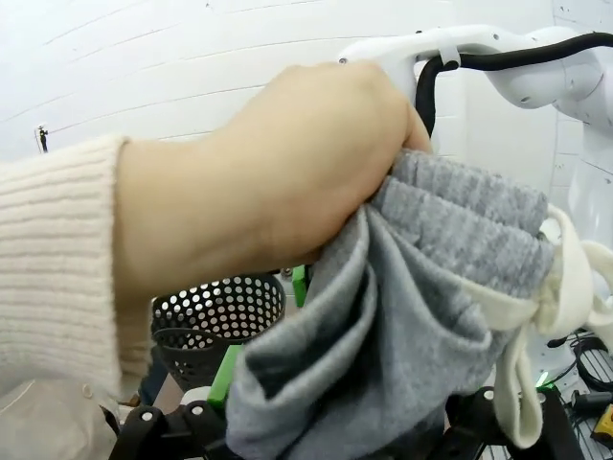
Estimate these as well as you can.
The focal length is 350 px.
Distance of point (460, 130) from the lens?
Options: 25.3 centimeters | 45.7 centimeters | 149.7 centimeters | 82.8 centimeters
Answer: 149.7 centimeters
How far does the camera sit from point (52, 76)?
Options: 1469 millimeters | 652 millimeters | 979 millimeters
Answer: 1469 millimeters
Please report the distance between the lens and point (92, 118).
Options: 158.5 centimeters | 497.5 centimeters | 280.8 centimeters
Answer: 158.5 centimeters
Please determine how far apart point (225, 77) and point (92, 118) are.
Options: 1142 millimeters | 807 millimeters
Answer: 807 millimeters
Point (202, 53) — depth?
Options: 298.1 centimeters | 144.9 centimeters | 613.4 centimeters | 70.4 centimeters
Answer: 144.9 centimeters
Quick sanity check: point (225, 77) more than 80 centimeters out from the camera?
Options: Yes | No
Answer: Yes
